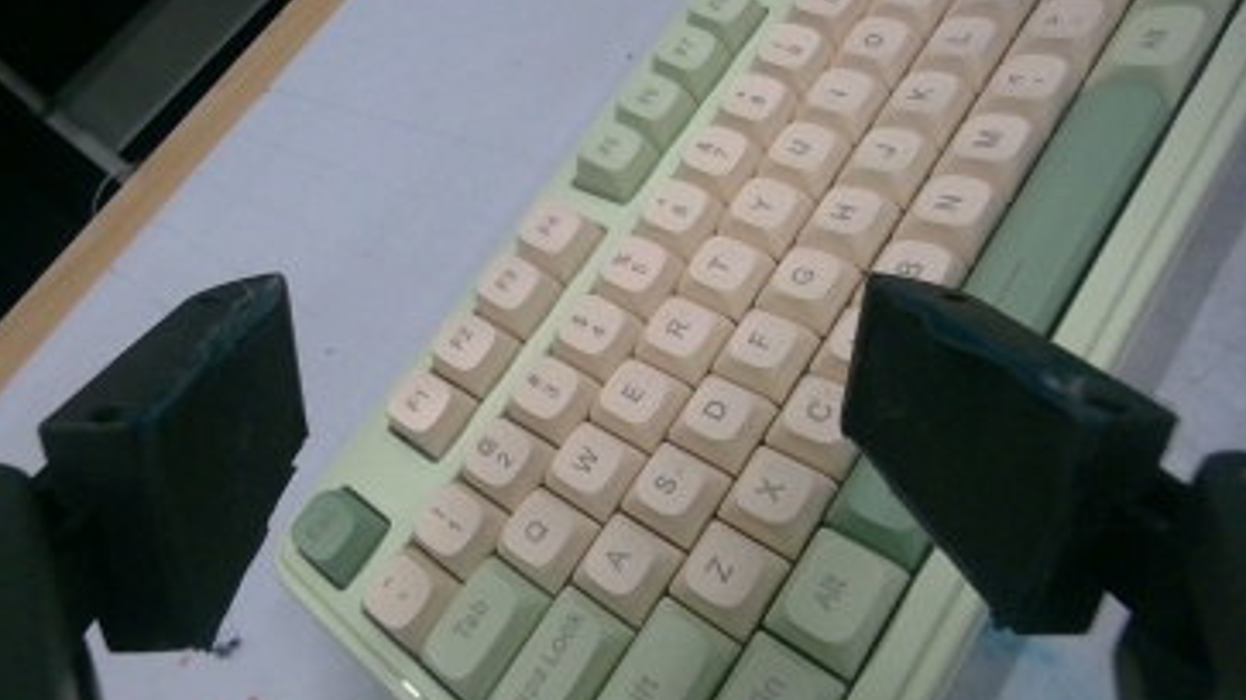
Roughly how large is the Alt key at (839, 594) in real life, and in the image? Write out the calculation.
Physical size ~ 2.1 cm
Opposite edges: (808, 650), (866, 549)
Apparent size = sqrt((866 - 808)**2 + (650 - 549)**2) = 116 px
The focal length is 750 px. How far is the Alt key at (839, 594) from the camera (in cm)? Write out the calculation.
Depth = focal length * physical size / apparent size = 750 * 2.1 / 116 = 13.6 cm
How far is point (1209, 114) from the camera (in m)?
0.157
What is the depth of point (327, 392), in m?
0.256
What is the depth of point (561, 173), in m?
0.216
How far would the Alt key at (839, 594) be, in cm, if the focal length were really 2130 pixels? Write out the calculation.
Depth = focal length * physical size / apparent size = 2130 * 2.1 / 116 = 38.6 cm
